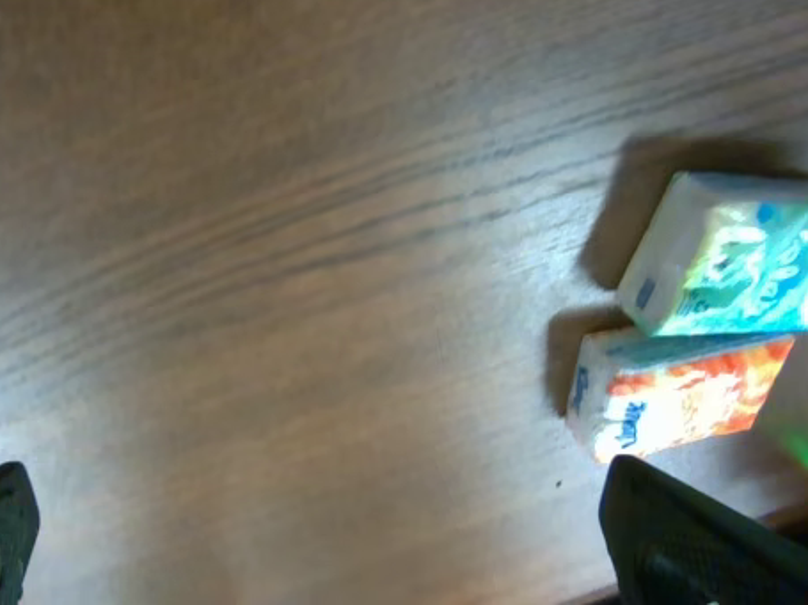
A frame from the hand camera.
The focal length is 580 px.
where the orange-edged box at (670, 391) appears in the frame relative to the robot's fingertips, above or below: above
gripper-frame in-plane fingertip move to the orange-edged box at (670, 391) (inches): right: 5.1, down: 2.2
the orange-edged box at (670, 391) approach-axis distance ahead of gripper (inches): 4.1
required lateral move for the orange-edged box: right
